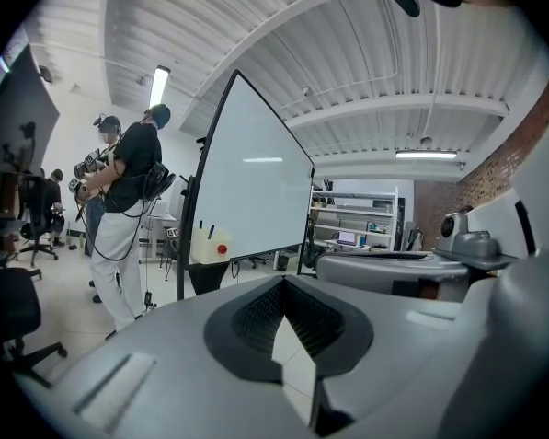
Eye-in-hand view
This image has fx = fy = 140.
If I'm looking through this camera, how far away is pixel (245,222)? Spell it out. sixty-eight centimetres
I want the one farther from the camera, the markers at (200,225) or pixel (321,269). the markers at (200,225)
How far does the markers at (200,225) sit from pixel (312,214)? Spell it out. three hundred thirty-four centimetres
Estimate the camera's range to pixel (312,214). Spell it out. three hundred fifty-three centimetres
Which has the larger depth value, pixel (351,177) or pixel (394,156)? pixel (351,177)
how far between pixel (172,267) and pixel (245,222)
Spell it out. two hundred six centimetres
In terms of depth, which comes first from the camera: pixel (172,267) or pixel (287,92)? pixel (287,92)
